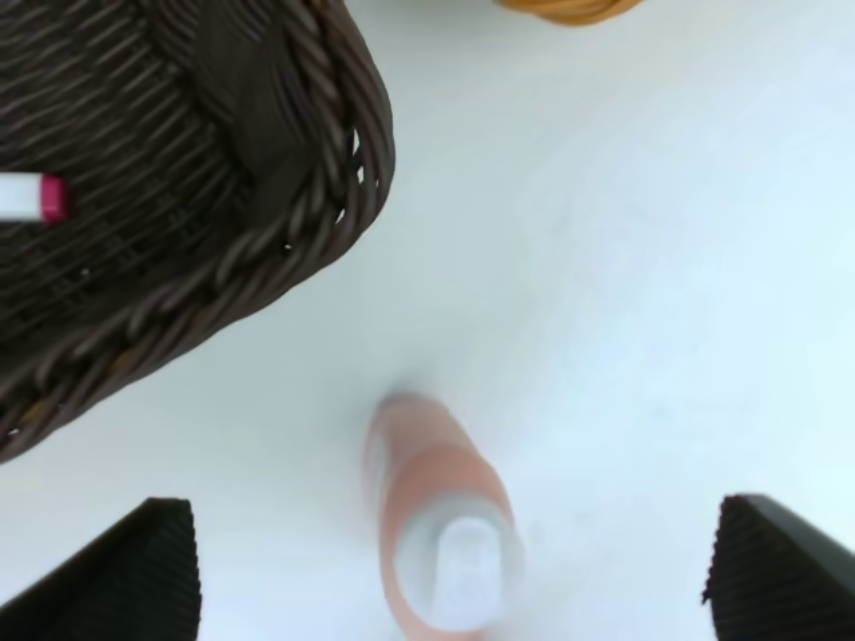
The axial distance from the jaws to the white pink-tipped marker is 134 millimetres.
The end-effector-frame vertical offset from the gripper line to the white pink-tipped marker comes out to 17 millimetres up.
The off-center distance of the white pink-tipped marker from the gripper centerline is 120 millimetres to the left.
